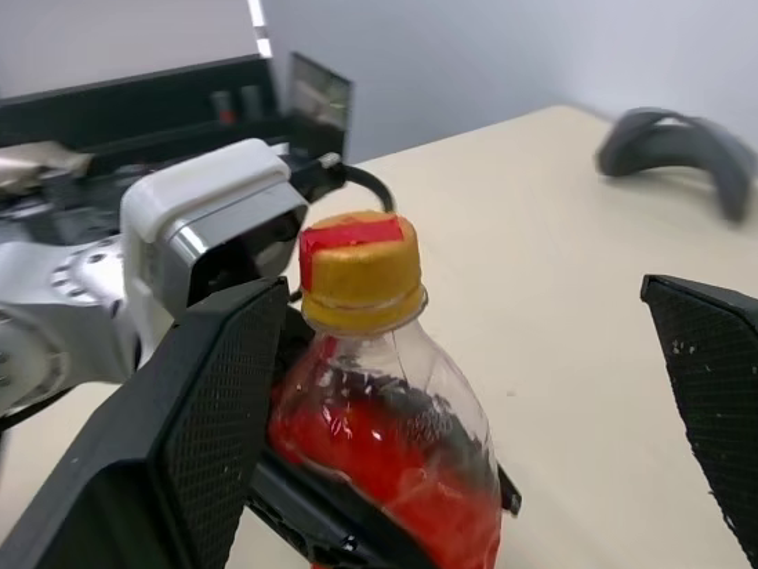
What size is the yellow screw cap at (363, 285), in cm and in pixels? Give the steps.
True size ≈ 2.8 cm
Edge pixels: (358, 211), (367, 334)
Apparent size = √((367 − 358)² + (334 − 211)²) = 123 px
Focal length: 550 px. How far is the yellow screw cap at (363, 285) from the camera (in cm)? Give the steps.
Distance from the camera = focal length × true size / apparent size = 550 × 2.8 / 123 = 12.5 cm
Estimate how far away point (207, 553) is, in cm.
6.8
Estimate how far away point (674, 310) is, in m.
0.09
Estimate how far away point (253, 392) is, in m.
0.08
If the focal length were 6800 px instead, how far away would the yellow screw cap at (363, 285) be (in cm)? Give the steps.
Distance from the camera = focal length × true size / apparent size = 6800 × 2.8 / 123 = 154.8 cm
